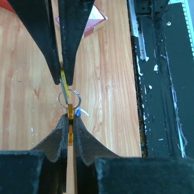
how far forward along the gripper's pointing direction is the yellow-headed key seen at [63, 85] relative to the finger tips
2.2 centimetres
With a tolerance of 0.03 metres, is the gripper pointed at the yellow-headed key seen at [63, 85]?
Yes
